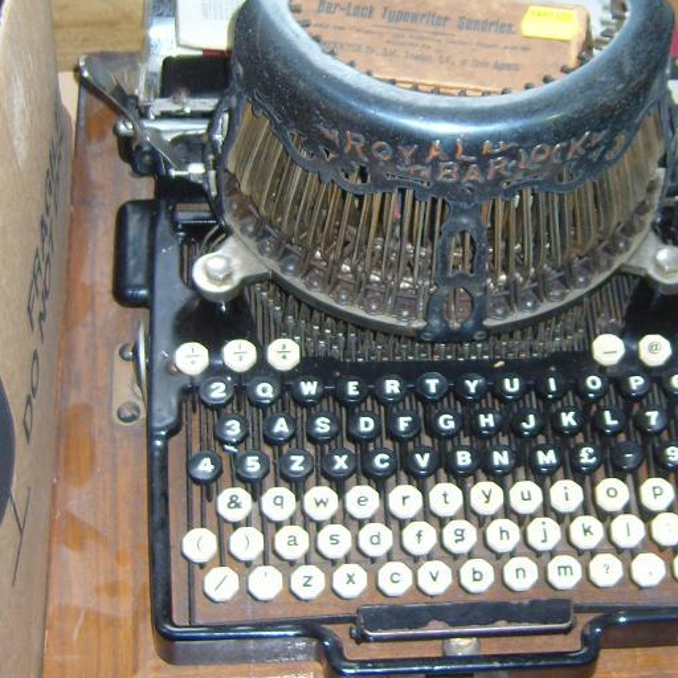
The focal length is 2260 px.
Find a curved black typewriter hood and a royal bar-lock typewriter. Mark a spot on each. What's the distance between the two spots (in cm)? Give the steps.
Curved black typewriter hood: at (446, 123), depth ≈ 91.3 cm
Royal bar-lock typewriter: at (429, 322), depth ≈ 99.7 cm
Offset in the image plane ≈ 8.6 cm
Depth offset = 99.7 - 91.3 = 8.4 cm
Total distance = sqrt(offset in the image plane^2 + depth offset^2) = sqrt(8.6^2 + 8.4^2) = 12.0 cm
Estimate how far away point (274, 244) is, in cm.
100.4
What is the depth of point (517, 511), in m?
1.017
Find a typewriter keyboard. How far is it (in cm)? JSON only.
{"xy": [448, 484], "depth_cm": 102.7}
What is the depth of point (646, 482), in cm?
103.2
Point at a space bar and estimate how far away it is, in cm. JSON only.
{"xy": [460, 619], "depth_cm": 99.5}
